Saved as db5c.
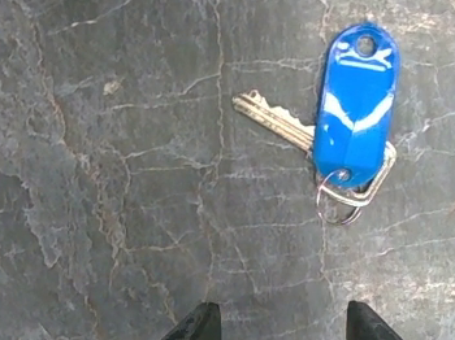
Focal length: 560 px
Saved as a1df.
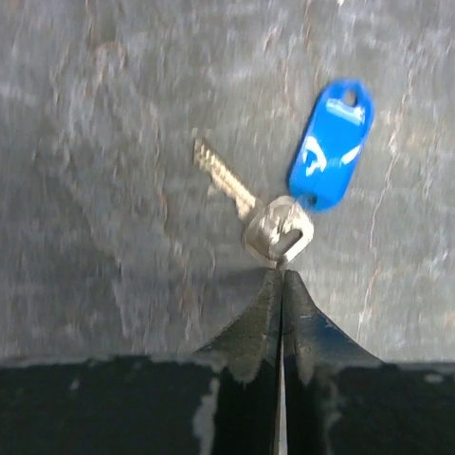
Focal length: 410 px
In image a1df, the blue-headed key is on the right.
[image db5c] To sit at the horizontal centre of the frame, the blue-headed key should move left.
